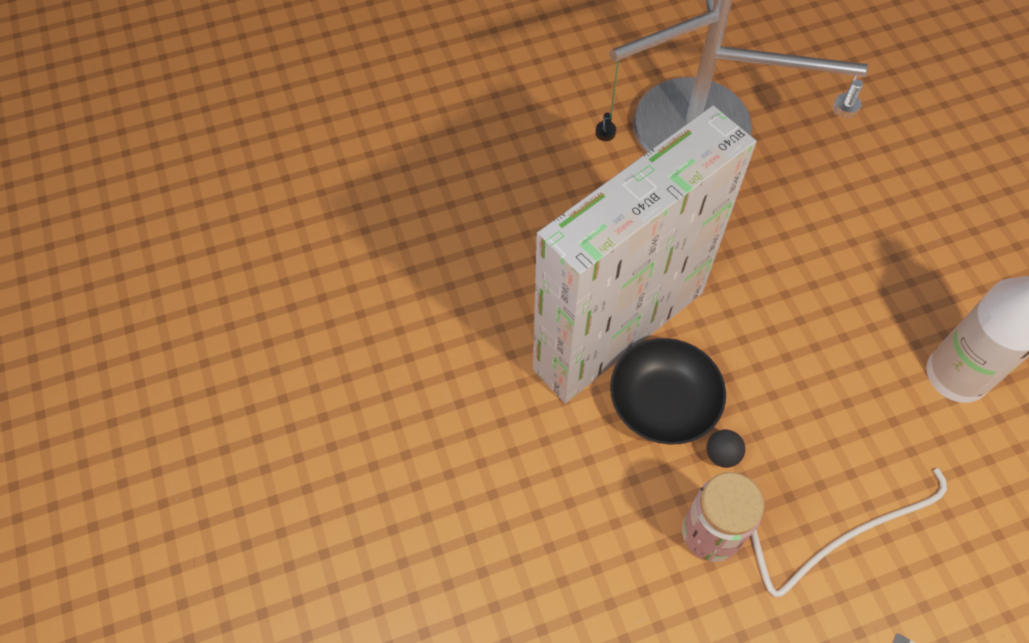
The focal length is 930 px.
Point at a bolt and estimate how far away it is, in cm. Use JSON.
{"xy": [605, 129], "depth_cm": 106.1}
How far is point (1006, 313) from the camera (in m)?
0.873
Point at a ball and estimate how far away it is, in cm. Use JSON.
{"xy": [726, 448], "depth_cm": 94.5}
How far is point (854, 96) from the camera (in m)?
1.013
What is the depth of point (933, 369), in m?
1.008
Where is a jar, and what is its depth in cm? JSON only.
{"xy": [723, 516], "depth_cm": 83.8}
